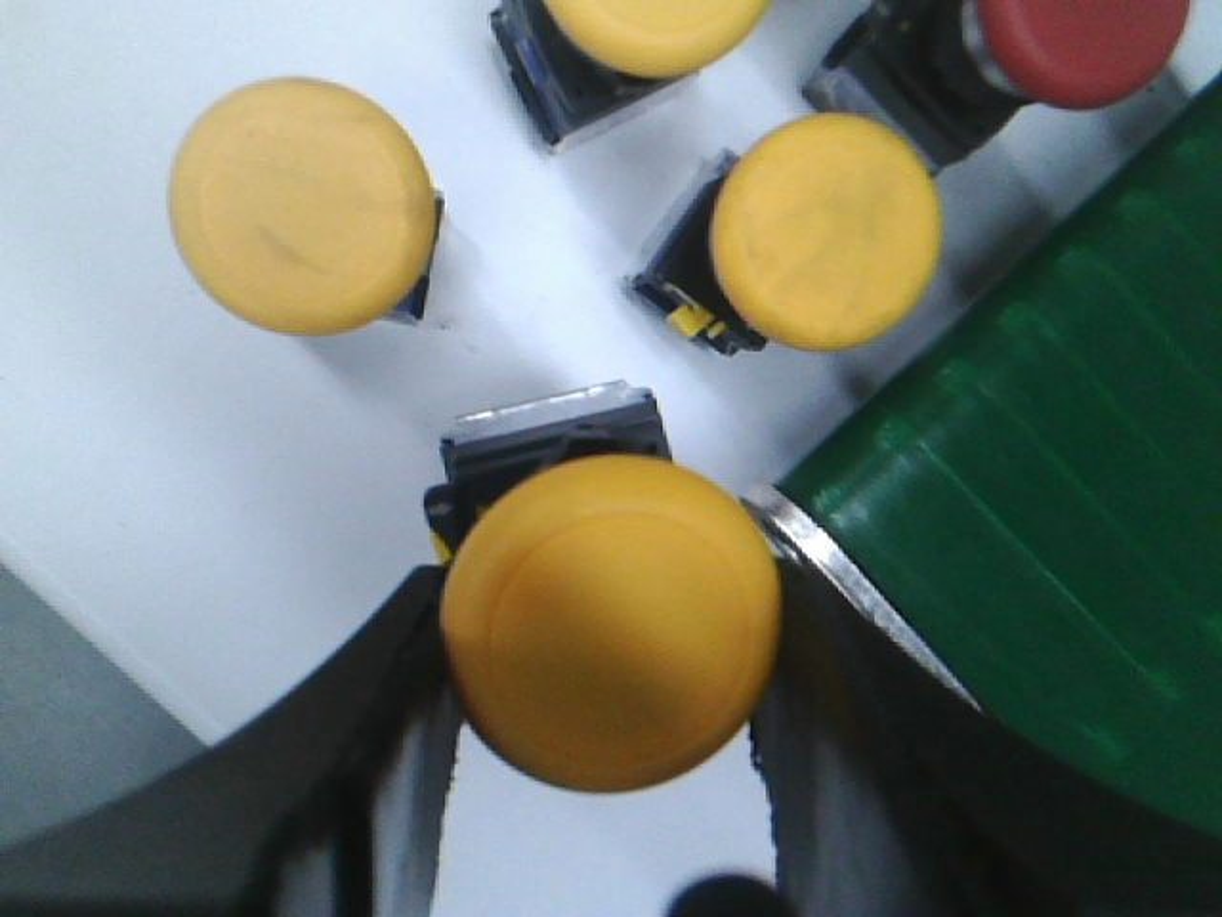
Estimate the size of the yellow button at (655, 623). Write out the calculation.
True size ~ 4.0 cm
Endpoints: (443, 623), (778, 623)
Apparent size = 778 - 443 = 335 px
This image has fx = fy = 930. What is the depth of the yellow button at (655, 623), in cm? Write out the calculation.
Distance = focal length * true size / apparent size = 930 * 4.0 / 335 = 11.1 cm
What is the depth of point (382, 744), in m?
0.084
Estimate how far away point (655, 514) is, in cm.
10.9
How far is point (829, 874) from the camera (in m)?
0.095
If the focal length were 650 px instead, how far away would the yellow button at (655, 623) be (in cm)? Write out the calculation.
Distance = focal length * true size / apparent size = 650 * 4.0 / 335 = 7.8 cm
